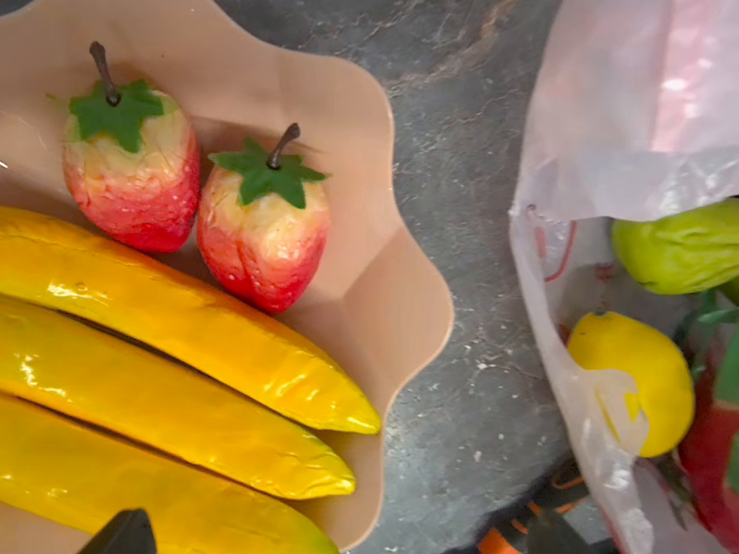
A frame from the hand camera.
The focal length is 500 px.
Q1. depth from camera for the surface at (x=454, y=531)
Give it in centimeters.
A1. That's 32.4 centimeters.

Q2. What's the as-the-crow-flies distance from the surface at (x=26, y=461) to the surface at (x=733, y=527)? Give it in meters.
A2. Straight line: 0.385 meters.

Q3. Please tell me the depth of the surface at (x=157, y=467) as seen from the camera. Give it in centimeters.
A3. It's about 20.1 centimeters away.

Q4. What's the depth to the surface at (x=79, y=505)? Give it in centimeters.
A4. I'd estimate 18.8 centimeters.

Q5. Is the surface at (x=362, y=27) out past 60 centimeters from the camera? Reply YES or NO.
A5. NO

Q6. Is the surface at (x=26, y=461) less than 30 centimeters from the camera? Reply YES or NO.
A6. YES

